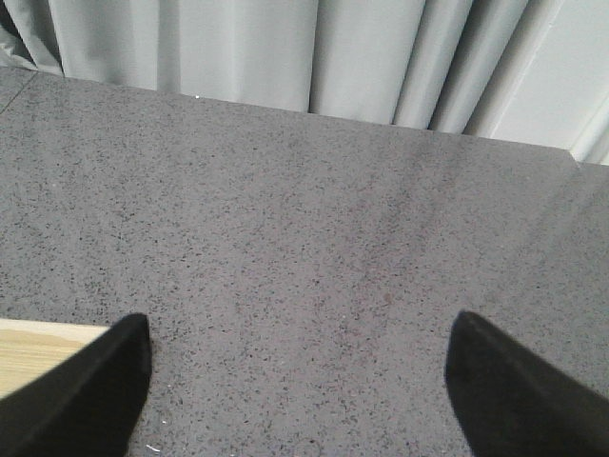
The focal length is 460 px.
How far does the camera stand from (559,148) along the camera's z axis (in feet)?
2.060

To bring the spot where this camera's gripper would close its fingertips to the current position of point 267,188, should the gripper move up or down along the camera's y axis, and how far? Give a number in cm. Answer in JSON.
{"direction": "up", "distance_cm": 6.2}

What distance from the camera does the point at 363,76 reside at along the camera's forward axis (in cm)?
56.7

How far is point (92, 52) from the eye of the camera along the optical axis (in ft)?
1.788

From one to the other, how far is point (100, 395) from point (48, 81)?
562 mm

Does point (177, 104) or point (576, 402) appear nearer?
point (576, 402)

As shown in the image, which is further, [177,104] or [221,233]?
[177,104]

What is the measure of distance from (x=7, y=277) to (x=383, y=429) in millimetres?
295

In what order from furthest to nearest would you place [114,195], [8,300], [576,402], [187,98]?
[187,98]
[114,195]
[8,300]
[576,402]

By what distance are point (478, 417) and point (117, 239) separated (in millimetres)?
354

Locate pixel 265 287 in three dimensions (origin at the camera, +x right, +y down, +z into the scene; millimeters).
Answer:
(-35, 57, 385)

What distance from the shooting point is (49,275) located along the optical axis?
35.9 cm

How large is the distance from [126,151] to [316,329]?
0.273 m

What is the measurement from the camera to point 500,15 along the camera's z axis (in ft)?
1.693

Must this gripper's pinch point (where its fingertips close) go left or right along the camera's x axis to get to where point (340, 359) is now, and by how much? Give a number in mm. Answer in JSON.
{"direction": "right", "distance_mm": 23}

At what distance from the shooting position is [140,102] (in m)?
0.547

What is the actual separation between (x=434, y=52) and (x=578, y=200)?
24.0 centimetres

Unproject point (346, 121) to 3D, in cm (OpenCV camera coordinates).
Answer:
(5.0, -12.3, 59.3)

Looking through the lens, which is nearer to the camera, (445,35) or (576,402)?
(576,402)

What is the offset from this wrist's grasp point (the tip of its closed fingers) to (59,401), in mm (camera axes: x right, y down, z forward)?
(-40, -3, -42)

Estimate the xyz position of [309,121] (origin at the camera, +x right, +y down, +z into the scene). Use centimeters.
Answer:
(0.2, -12.1, 57.9)

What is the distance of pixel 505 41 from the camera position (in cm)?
54.0

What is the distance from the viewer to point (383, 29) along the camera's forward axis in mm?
524

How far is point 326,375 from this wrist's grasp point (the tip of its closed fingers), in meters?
0.235

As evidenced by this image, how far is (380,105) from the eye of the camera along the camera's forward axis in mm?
587

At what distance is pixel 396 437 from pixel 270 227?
207 mm

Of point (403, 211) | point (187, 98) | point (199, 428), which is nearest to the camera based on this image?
point (199, 428)
